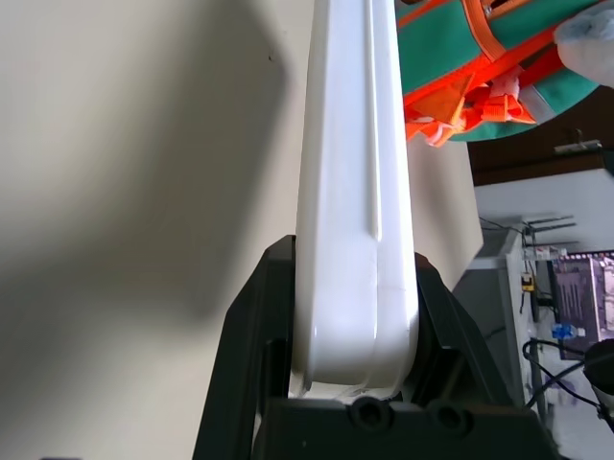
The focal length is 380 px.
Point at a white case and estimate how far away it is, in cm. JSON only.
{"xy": [357, 292], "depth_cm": 8.9}
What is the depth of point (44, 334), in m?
0.135
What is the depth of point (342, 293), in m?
0.089
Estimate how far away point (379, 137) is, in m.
0.108
